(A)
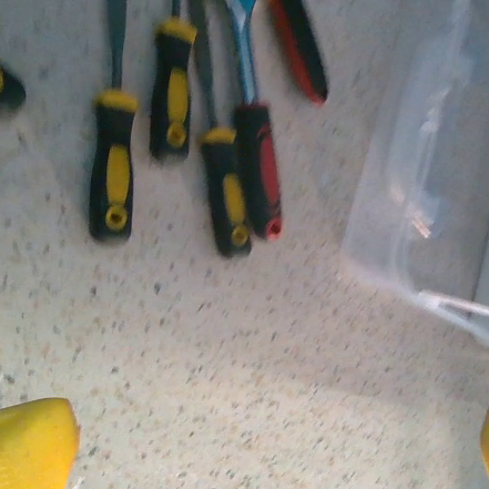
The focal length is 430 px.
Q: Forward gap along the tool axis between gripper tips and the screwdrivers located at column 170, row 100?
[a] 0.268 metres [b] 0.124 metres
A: b
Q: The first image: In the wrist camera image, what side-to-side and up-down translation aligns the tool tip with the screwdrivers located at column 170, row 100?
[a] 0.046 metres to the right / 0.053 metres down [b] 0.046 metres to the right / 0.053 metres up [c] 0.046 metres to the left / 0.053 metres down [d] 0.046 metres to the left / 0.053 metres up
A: d
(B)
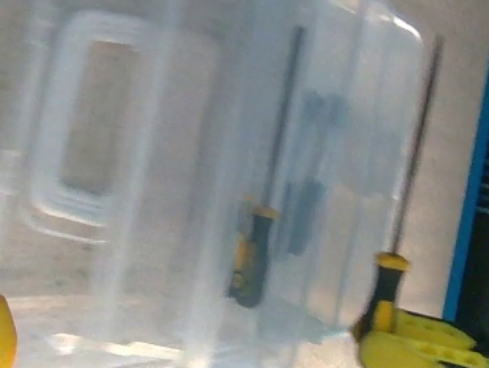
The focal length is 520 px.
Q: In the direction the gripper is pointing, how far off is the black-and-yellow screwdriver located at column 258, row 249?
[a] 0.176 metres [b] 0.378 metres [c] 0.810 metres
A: a
